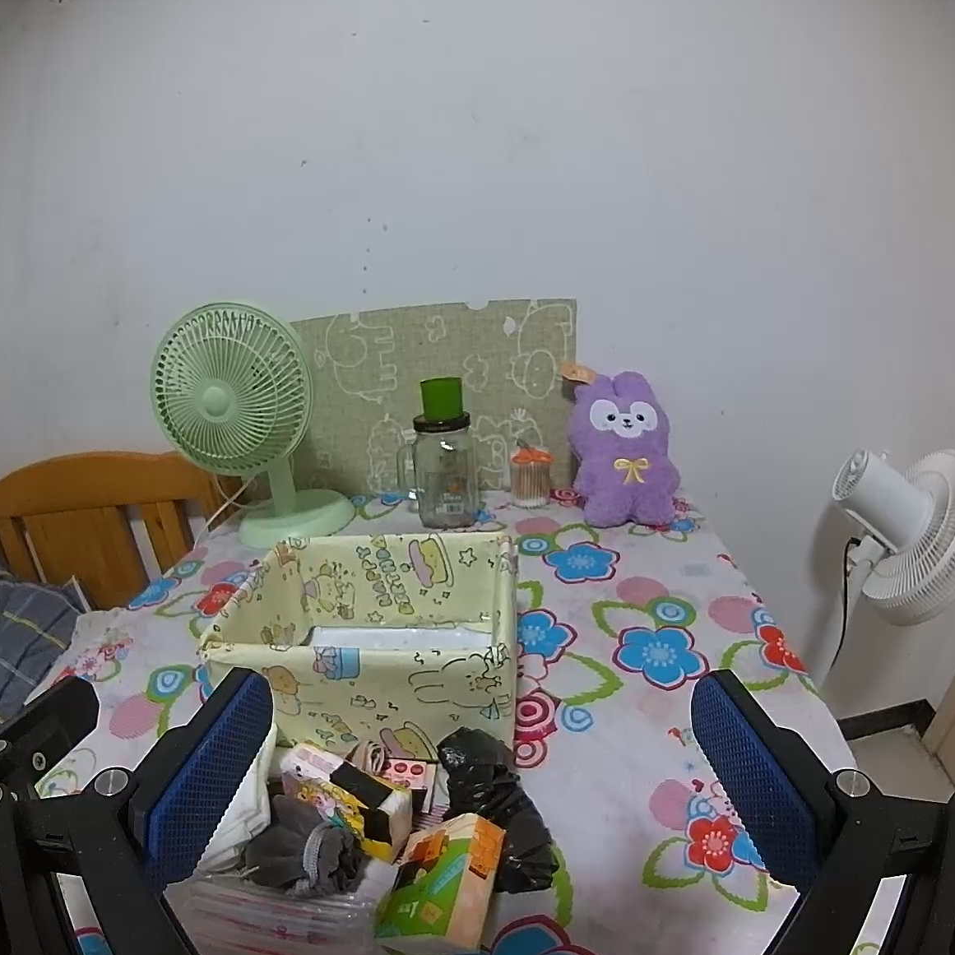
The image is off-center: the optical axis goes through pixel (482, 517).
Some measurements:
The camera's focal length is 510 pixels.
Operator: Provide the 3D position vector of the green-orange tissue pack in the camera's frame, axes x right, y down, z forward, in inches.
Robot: (-0.6, 6.4, 7.3)
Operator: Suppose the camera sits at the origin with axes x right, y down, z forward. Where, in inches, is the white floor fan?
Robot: (24.9, 0.3, 21.3)
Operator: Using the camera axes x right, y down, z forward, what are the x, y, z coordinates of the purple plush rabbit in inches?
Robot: (7.1, -3.8, 24.1)
